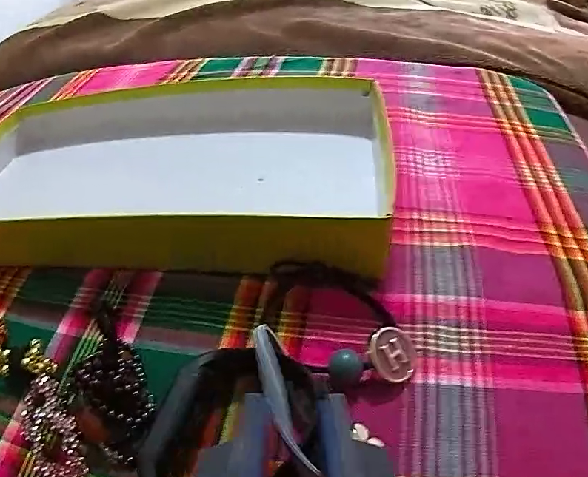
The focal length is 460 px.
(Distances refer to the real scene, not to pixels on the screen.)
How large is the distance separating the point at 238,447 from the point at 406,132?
0.817 ft

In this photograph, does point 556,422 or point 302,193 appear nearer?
point 556,422

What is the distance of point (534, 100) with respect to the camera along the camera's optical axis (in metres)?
0.34

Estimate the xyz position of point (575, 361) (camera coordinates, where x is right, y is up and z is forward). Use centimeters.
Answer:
(11.3, -4.6, 15.2)

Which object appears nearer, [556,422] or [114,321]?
[556,422]

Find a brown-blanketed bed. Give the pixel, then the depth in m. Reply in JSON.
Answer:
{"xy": [367, 6], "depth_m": 0.808}

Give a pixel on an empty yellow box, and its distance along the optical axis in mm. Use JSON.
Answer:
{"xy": [160, 242], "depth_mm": 187}

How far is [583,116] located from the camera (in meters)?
0.62

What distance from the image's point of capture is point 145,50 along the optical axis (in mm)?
721

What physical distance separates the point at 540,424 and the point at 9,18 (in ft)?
7.05

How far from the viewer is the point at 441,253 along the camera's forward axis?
0.20m

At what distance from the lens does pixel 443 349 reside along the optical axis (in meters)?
0.16

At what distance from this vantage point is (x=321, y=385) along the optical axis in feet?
0.46

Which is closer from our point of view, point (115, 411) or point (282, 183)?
point (115, 411)

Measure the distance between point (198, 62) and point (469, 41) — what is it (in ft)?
1.62

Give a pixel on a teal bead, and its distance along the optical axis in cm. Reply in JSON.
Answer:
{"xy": [345, 364], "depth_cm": 14.9}

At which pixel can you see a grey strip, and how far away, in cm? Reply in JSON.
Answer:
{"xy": [270, 381], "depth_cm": 12.0}

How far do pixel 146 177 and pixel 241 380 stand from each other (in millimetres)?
154

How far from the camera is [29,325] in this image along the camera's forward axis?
18.0 cm

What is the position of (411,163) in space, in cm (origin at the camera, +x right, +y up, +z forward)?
(6.9, 4.5, 26.2)

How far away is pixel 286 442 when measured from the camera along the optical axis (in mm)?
112
